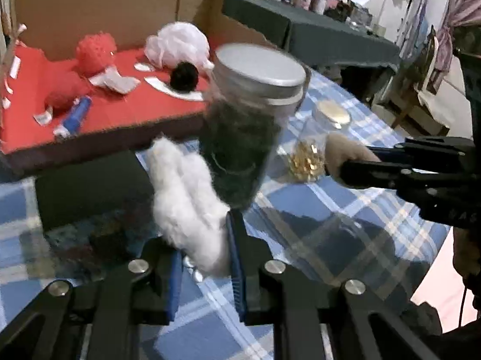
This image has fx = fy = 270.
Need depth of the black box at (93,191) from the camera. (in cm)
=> 13.4cm
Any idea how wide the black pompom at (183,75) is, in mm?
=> 38mm
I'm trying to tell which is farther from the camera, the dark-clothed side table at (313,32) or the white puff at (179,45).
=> the dark-clothed side table
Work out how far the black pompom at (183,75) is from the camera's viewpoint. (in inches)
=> 13.1in
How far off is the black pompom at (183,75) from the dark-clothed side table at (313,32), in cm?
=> 81.9cm
